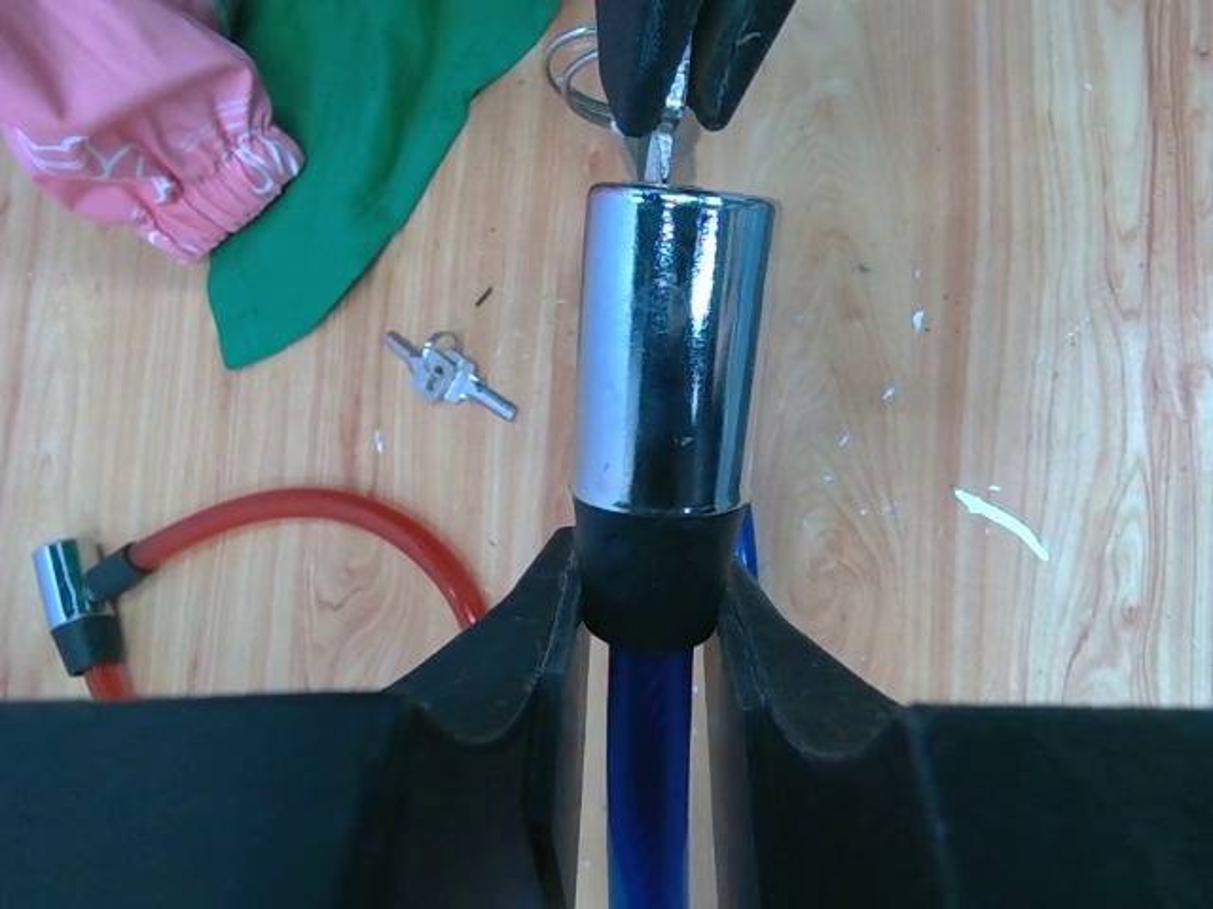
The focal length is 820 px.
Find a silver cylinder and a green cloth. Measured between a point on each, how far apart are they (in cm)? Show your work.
Silver cylinder: at (677, 241), depth ~ 9.3 cm
Green cloth: at (376, 67), depth ~ 34.5 cm
Offset across the image ~ 19.0 cm
Depth offset = 34.5 - 9.3 = 25.2 cm
Straight-line distance = sqrt(offset across the image**2 + depth offset**2) = sqrt(19.0**2 + 25.2**2) = 31.6 cm
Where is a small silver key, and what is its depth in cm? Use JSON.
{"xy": [448, 379], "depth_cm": 32.7}
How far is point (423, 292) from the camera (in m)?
0.341
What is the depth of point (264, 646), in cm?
35.0
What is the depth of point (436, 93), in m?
0.342
